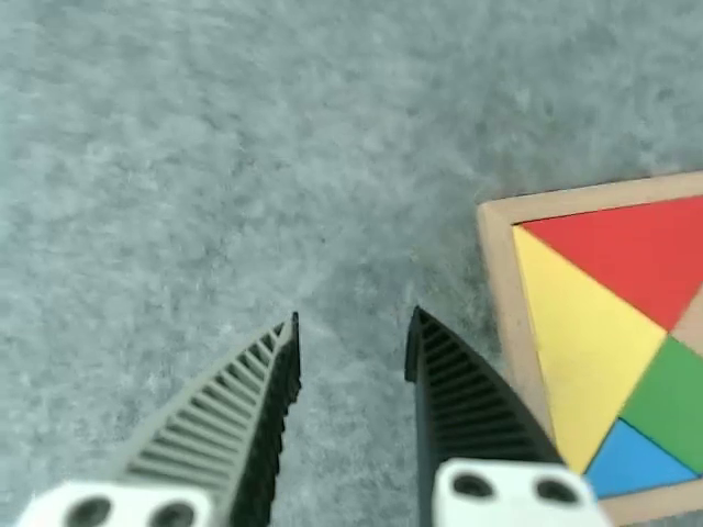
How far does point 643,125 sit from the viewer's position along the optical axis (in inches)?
8.08

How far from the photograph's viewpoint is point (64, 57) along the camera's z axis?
20.0cm

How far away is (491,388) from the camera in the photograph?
0.328 feet

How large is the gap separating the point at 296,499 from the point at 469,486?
0.382 ft

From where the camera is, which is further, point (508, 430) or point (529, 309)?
point (529, 309)

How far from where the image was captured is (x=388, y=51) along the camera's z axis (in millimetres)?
206

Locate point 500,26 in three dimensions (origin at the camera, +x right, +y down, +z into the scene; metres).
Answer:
(0.063, -0.100, 0.210)

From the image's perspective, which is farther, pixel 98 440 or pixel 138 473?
pixel 98 440

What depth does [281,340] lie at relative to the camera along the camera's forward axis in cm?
11.6

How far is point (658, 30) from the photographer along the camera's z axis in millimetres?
213

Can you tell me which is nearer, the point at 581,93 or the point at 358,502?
the point at 358,502

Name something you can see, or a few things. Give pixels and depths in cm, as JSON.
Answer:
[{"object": "square wooden tray", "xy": [500, 286], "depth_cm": 18.4}]

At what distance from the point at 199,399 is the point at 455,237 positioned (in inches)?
5.00

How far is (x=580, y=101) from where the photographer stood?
8.10 inches

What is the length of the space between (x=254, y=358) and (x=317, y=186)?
0.332 feet

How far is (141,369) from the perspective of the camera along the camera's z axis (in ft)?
0.593

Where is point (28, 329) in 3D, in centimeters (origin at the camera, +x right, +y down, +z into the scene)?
(-11.7, 2.4, 18.1)
